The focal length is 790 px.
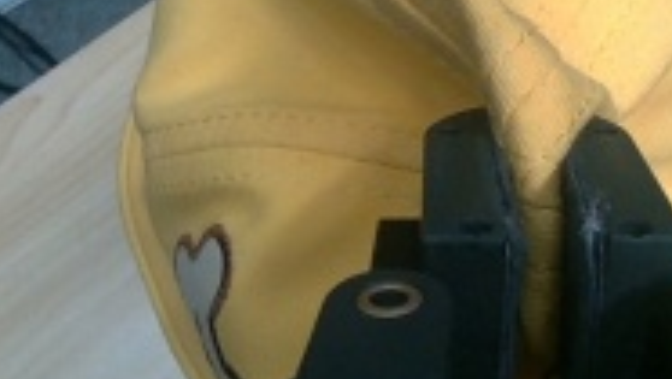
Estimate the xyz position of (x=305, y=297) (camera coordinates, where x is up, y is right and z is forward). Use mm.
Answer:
(-17, -4, 124)

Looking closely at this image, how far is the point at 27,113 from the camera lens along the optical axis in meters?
0.47

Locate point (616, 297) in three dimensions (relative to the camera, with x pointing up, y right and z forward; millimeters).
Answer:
(-11, 29, 77)

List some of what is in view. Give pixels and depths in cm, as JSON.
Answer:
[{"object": "yellow hat", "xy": [406, 63], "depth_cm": 12.1}]

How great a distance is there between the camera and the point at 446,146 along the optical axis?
9.9cm

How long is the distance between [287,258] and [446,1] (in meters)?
0.05

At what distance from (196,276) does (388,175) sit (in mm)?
35

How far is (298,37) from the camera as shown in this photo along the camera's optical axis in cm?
13.2

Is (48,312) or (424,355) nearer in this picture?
(424,355)

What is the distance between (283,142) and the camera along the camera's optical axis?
12.9cm

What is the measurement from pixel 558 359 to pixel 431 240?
0.085 feet

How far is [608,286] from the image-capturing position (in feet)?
0.25

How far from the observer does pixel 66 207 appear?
445 mm

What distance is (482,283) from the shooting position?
3.16 inches

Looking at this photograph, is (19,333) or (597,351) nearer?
(597,351)

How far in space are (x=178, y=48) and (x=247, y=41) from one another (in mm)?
14

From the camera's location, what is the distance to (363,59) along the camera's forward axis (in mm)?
126

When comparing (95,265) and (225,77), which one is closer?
(225,77)
